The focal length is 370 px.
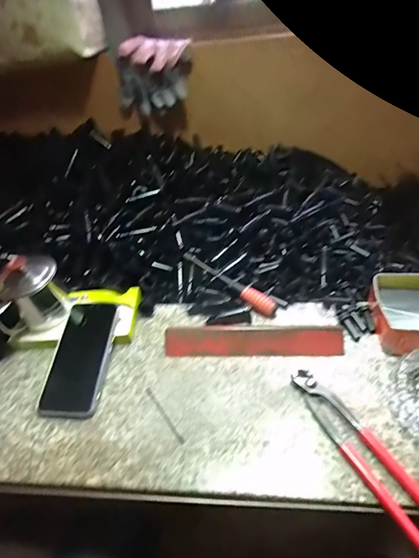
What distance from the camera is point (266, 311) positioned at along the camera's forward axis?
0.522 metres

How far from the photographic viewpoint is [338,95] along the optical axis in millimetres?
717

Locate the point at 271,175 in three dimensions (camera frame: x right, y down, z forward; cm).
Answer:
(11.1, -18.6, 66.1)

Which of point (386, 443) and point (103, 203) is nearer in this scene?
point (386, 443)

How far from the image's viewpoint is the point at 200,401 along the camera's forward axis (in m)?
0.443

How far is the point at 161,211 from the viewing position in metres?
0.624

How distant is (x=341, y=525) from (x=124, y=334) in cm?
92.3

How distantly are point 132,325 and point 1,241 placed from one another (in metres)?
0.297

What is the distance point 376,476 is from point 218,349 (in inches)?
8.78

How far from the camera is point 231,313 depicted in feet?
1.712

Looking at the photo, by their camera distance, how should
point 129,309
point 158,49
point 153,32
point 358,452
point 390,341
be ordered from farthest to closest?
point 153,32, point 158,49, point 129,309, point 390,341, point 358,452

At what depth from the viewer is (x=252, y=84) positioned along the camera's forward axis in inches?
27.24

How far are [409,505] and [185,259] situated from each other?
40.7 centimetres

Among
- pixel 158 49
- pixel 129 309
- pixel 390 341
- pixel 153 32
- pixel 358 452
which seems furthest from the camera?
pixel 153 32

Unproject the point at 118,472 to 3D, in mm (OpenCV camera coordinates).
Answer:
(-98, 208, 393)

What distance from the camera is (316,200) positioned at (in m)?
0.601

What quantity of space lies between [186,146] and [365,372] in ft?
1.659

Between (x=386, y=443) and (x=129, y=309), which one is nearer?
(x=386, y=443)

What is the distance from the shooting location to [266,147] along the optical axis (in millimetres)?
762

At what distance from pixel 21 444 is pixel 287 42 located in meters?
0.750

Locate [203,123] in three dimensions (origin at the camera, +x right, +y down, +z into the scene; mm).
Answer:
(-13, -303, 717)

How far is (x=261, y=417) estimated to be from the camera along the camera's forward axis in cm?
42.1

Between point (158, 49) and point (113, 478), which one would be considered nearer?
point (113, 478)
